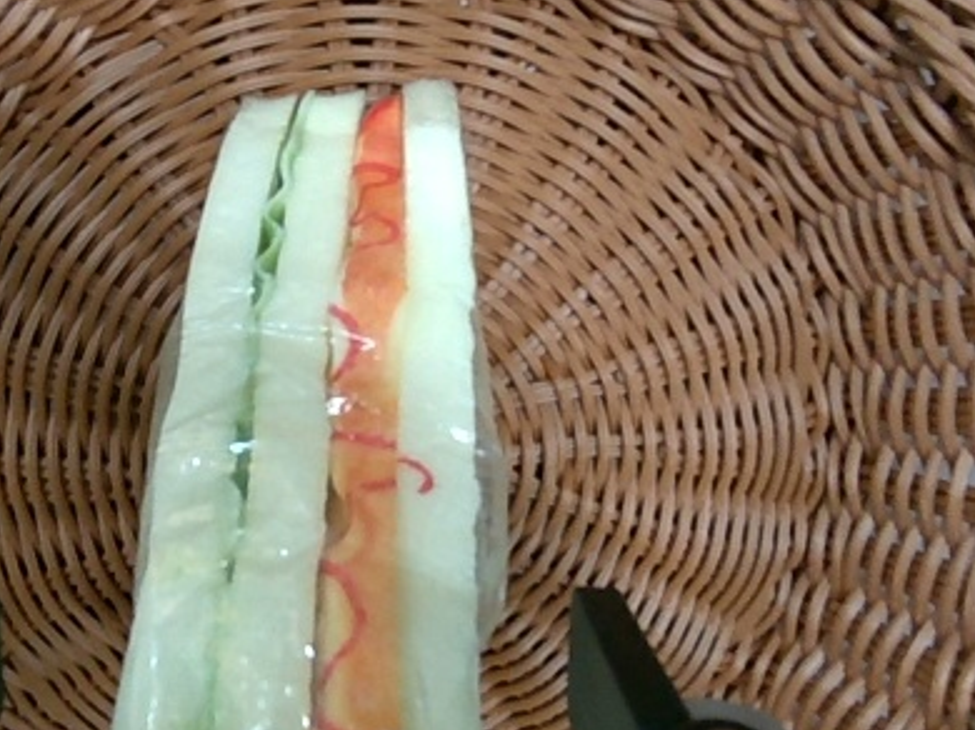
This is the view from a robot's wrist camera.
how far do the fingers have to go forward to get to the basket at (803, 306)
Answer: 0.068 metres
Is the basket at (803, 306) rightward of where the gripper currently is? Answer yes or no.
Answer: yes
